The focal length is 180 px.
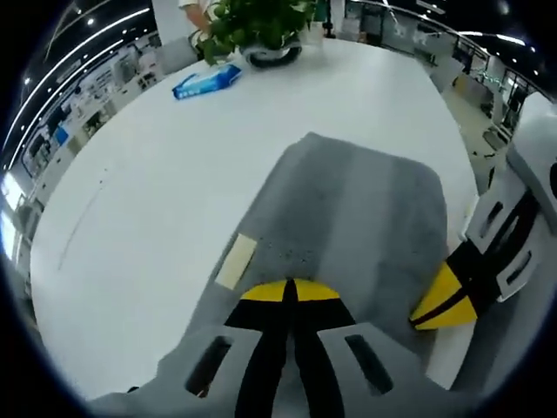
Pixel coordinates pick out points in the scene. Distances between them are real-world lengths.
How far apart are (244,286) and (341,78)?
46.9 cm

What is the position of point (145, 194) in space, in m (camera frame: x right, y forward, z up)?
(-0.186, 0.195, 0.012)

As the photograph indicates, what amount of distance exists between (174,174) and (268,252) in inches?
6.63

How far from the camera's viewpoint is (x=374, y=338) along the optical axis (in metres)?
0.049

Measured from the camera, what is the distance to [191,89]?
1.158ft

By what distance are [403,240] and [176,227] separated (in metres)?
0.210

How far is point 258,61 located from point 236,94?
0.195 meters

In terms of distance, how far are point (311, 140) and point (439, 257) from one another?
17.7cm

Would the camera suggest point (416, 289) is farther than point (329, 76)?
No

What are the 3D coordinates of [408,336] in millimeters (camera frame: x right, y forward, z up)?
(87, 83, -94)

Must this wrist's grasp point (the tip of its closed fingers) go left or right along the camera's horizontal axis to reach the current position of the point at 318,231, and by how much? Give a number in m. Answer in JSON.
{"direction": "right", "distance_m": 0.029}

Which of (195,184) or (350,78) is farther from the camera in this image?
(350,78)

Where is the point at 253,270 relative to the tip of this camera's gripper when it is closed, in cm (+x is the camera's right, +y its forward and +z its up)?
(-2.1, 0.4, 0.2)

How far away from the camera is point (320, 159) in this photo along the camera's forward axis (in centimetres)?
18.2

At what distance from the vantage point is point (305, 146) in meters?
0.195

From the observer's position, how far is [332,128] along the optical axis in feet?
0.773

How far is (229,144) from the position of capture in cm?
22.9

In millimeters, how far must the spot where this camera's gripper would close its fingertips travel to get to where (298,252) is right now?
21

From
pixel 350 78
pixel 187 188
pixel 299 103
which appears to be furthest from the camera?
pixel 350 78

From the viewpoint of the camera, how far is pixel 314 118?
252mm

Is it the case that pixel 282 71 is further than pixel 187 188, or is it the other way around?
pixel 282 71

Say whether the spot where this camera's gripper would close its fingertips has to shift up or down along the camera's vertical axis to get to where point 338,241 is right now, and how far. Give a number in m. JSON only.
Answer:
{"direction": "up", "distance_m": 0.022}

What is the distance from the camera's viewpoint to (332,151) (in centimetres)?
18.7

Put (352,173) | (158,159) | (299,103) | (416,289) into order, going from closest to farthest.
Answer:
1. (416,289)
2. (352,173)
3. (158,159)
4. (299,103)

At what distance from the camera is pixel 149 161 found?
0.768 feet

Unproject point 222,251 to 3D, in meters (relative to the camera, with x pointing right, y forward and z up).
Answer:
(-0.054, 0.149, -0.041)

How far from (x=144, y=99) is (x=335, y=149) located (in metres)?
0.780
